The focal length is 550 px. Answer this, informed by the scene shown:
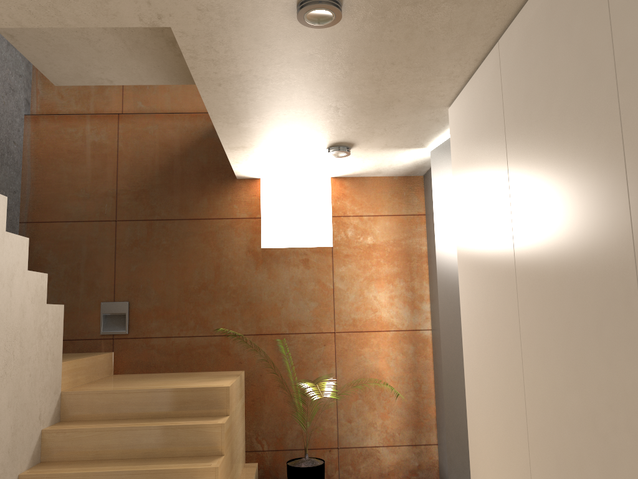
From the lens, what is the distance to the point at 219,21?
2.20 m

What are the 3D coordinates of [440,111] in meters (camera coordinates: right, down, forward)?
(0.72, -0.75, 3.25)

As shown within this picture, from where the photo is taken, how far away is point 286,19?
2.20m

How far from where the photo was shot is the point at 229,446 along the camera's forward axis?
11.3ft

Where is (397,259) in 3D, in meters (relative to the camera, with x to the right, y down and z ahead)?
(0.66, 0.17, 4.67)

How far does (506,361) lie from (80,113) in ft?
13.5

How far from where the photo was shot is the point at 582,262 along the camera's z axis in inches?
67.9

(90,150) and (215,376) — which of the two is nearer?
(215,376)

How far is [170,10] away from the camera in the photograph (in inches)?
83.2

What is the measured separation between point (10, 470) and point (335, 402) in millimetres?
2150

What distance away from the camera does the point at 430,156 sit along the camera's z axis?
395cm

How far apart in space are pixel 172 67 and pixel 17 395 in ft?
6.59

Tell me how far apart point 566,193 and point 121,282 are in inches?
146

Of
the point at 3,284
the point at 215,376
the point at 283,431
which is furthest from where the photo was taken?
the point at 283,431

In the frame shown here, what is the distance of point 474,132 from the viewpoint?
2.73 m

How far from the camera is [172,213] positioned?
4647mm

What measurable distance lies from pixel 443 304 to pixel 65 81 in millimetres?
2812

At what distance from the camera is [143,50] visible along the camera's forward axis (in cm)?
304

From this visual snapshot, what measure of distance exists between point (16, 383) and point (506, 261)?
255cm

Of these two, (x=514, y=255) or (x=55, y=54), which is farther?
(x=55, y=54)

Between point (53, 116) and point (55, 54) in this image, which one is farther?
point (53, 116)

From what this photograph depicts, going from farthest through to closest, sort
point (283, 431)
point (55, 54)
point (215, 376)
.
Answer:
point (283, 431)
point (215, 376)
point (55, 54)

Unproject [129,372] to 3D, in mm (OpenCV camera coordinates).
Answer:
(-1526, 1073, 4458)
